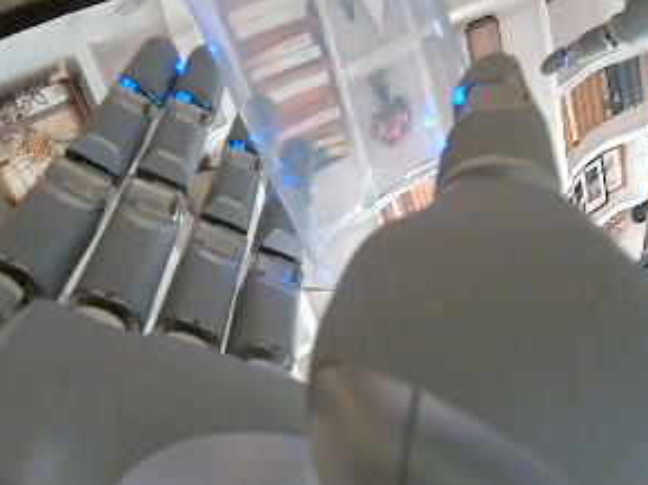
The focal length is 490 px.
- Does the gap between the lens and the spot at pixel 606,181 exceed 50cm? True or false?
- True
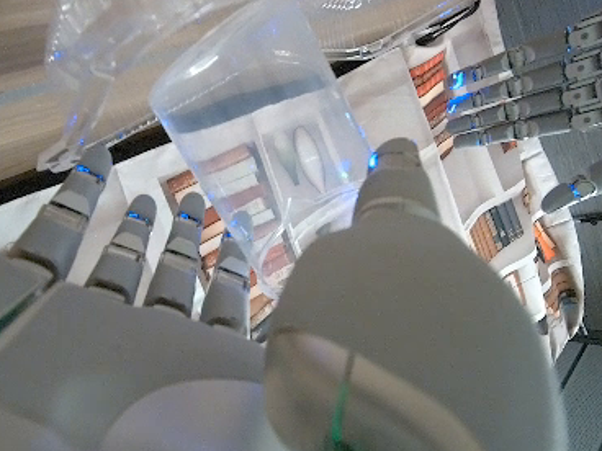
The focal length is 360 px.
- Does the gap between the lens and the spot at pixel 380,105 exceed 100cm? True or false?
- False
